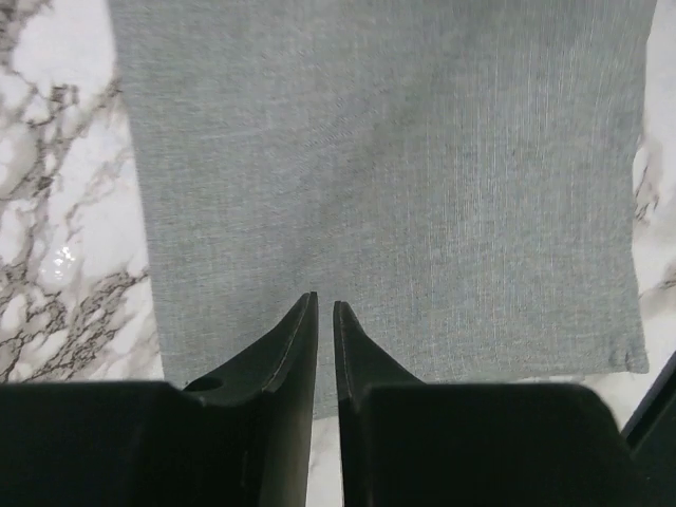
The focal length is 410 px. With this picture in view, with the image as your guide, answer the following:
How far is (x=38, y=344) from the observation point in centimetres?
20.9

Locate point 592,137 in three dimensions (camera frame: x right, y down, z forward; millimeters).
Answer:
(131, -63, 213)

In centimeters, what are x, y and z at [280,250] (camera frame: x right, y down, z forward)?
(-3.1, -0.4, 21.1)

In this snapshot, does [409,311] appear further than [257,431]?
Yes

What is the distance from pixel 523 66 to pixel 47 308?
0.267m

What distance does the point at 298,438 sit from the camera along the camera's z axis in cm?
11.1

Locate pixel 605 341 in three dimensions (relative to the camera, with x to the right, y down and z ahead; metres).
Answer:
(0.153, 0.048, 0.237)

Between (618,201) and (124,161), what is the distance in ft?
0.838

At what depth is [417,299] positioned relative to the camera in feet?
0.726

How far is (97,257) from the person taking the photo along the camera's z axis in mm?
203

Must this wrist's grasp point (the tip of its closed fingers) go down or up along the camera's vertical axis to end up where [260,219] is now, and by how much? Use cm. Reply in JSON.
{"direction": "up", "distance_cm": 3.8}

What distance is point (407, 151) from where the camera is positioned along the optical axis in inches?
8.13

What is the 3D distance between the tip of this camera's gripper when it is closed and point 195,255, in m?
0.090

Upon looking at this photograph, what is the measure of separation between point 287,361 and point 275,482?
0.078ft

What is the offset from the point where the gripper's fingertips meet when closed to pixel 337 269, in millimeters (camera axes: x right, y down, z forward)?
(5, -13, 67)

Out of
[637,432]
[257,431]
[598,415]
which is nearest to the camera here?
[598,415]

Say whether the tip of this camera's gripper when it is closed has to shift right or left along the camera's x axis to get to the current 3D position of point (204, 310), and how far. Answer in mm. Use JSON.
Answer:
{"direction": "left", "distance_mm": 64}

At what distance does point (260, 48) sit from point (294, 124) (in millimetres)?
37

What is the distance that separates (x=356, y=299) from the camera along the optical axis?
0.219m

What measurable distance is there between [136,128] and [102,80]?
0.025 metres

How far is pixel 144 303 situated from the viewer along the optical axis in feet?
0.686

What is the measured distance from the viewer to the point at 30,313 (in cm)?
20.5

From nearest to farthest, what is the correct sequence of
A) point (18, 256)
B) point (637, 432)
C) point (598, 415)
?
point (598, 415), point (18, 256), point (637, 432)

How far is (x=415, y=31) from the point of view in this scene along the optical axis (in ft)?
0.644

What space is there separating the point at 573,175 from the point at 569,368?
0.110 meters
